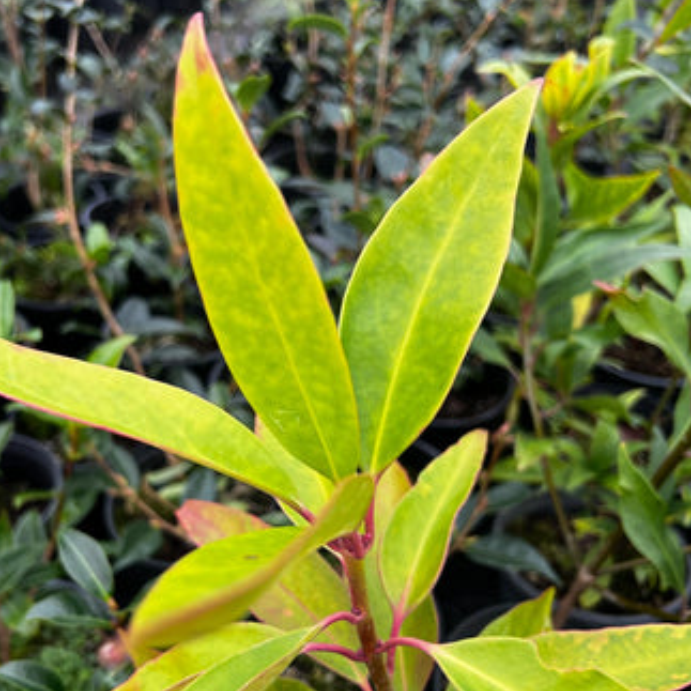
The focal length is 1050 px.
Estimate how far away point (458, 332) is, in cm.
37.5
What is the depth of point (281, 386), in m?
0.365
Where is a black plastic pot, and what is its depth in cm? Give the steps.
Pixel: (576, 615)
Endpoints: (493, 525), (655, 619)
Apparent size = √((655 - 493)² + (619 - 525)²) = 187 px
Actual size ≈ 13.5 cm
Distance = focal length · actual size / apparent size = 1050 · 13.5 / 187 = 75.8 cm
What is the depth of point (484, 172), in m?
0.371
